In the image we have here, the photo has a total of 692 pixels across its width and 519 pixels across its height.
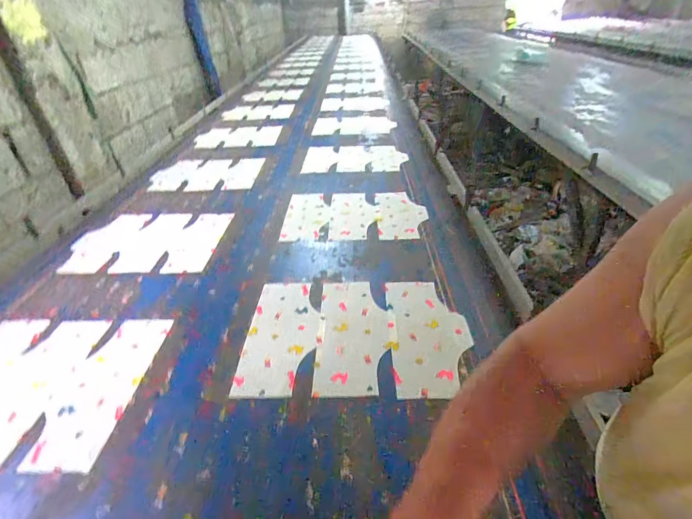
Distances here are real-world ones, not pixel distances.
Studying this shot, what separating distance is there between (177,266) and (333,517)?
2.411 ft

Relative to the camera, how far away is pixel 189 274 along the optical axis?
0.940m

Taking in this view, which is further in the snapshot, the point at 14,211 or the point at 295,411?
the point at 14,211

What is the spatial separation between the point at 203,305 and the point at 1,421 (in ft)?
1.238

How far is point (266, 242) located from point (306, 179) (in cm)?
49.7

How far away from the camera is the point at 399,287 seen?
846 mm

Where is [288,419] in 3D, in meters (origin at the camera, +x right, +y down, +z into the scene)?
(-0.092, 0.254, 0.581)

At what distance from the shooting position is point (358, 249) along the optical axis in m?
0.999

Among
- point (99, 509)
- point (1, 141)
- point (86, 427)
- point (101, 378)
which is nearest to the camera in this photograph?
point (99, 509)

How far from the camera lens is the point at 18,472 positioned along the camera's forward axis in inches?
21.29

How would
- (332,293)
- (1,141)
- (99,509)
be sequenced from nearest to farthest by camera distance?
1. (99,509)
2. (332,293)
3. (1,141)

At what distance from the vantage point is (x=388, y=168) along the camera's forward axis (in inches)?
59.09

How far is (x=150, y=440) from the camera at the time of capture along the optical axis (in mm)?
570

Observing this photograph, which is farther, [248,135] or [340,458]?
[248,135]

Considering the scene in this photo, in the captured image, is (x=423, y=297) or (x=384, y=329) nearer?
(x=384, y=329)

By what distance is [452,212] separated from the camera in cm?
117.0

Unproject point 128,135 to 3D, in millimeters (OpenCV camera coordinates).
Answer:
(-1328, -758, 2231)

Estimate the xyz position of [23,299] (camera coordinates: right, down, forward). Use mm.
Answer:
(-767, 96, 872)

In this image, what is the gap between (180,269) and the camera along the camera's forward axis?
961 millimetres

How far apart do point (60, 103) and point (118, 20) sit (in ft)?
2.558

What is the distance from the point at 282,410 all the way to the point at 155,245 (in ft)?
2.313

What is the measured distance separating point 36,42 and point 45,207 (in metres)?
0.730

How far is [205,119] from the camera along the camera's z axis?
2.110 metres
